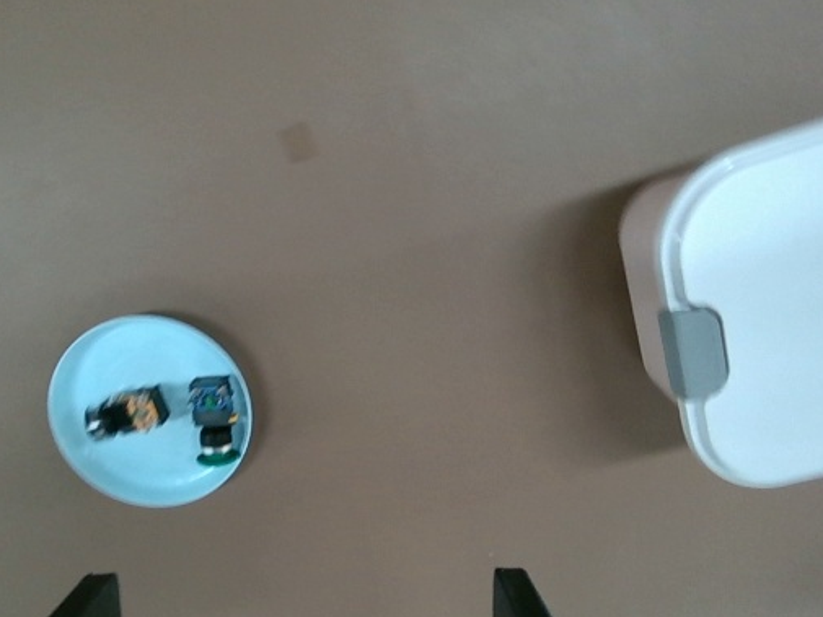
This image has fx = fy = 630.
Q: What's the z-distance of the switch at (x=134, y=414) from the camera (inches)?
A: I'd estimate 22.1 in.
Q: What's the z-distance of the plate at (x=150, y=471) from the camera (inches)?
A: I'd estimate 23.8 in.
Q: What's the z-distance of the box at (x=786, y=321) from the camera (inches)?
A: I'd estimate 16.1 in.
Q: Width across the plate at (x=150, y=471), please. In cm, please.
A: 18.6 cm wide.
